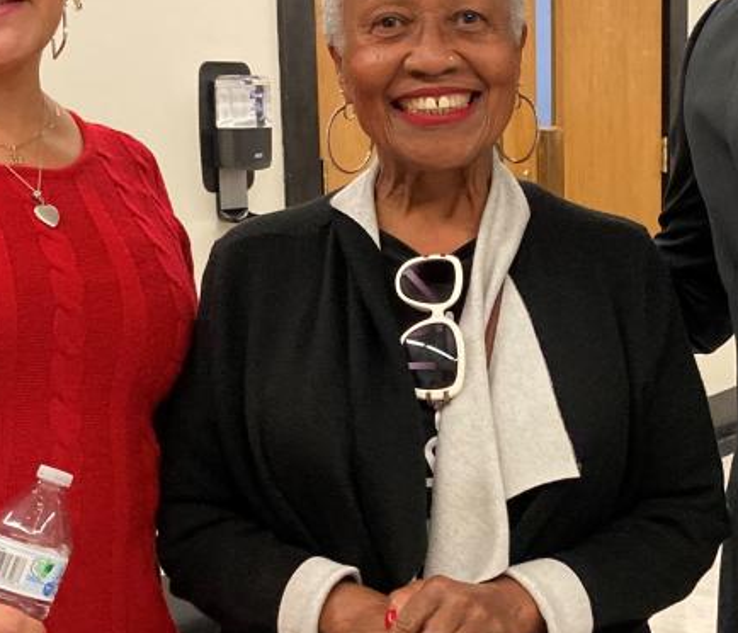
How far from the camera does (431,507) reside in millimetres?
1366

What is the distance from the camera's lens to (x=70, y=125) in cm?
151

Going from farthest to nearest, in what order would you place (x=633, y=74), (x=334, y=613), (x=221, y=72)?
(x=633, y=74) > (x=221, y=72) > (x=334, y=613)

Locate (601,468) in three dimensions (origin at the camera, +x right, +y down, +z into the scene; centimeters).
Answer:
(24, 16, 140)

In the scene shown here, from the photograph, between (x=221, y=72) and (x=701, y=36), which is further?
(x=221, y=72)

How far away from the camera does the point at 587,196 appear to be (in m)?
5.36

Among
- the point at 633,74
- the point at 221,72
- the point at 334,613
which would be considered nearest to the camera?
the point at 334,613

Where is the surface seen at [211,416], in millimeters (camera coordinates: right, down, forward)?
(-166, 104, 1420)

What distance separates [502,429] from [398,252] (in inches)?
9.2

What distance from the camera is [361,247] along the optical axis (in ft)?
4.72

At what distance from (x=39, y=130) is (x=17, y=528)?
431 mm

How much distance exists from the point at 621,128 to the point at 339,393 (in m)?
4.29

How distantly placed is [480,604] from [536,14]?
161 inches

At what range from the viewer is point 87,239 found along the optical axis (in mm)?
1383

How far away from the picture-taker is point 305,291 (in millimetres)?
1438

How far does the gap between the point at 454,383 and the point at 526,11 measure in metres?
0.47

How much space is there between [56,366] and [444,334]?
39 centimetres

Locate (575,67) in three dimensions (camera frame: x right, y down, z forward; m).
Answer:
(0.81, -0.98, 5.18)

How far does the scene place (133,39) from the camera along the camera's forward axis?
3485mm

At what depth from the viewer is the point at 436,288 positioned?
145cm

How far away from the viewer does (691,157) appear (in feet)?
5.49

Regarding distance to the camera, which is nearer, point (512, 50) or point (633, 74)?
point (512, 50)

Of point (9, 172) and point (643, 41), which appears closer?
point (9, 172)
